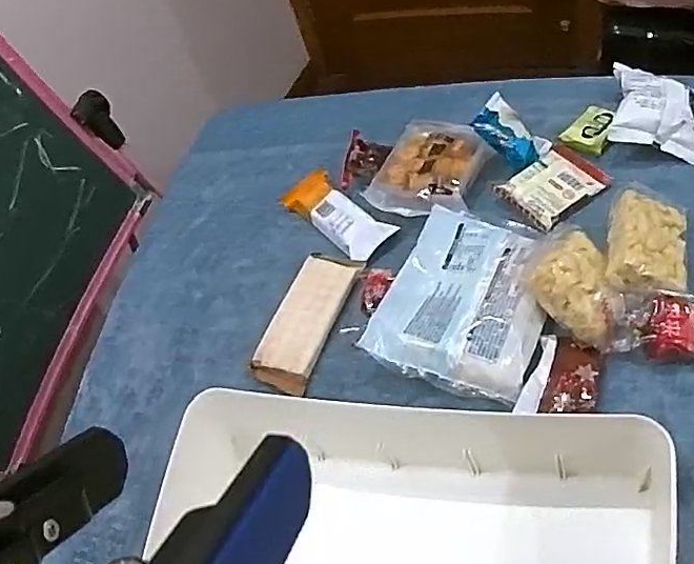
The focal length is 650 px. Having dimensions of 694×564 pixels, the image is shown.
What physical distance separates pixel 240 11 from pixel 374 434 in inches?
59.11

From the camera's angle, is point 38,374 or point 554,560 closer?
point 554,560

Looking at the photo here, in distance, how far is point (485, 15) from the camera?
1.656m

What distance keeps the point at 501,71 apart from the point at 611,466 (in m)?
1.573

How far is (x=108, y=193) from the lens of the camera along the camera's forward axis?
947 mm

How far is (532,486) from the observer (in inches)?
15.72

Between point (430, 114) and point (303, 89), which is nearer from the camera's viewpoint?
point (430, 114)

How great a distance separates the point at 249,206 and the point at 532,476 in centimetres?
40.5

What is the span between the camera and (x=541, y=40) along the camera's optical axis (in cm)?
165.1

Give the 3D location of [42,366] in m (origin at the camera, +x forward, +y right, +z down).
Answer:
(0.836, -0.440, 0.116)

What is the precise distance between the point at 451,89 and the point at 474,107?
0.046 m

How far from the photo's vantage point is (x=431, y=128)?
0.601 meters

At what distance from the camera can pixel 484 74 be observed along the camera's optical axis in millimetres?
1756

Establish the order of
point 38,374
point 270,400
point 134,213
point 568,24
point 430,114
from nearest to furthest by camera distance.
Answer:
point 270,400 < point 430,114 < point 38,374 < point 134,213 < point 568,24

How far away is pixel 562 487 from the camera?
1.284 ft

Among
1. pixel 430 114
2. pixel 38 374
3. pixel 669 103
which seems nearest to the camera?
pixel 669 103

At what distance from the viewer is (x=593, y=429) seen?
341 mm

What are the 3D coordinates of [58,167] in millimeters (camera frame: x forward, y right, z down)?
(883, -441, -159)

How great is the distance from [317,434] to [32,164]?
0.664m

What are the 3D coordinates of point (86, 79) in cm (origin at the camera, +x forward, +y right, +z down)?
(120.9, -56.0, -39.6)

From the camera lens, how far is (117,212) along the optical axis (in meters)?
0.954

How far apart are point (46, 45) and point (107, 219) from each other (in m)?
0.443

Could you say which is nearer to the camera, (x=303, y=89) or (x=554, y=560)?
(x=554, y=560)
